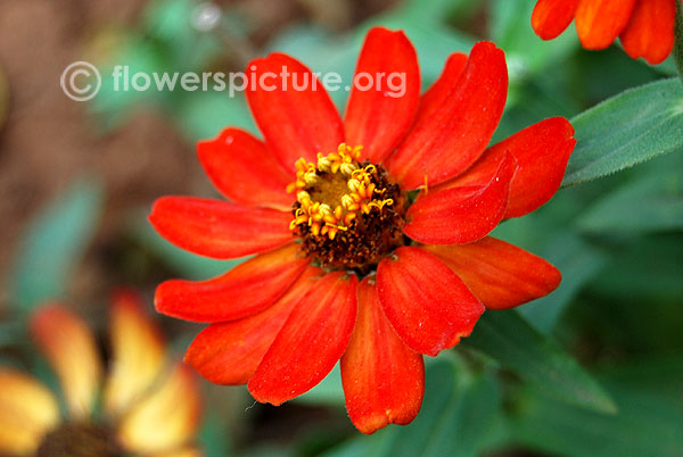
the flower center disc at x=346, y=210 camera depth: 6 inches.
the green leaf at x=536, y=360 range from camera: 6 inches.
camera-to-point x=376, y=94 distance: 6 inches.
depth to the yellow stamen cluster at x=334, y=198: 6 inches.
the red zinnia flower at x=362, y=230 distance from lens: 6 inches.
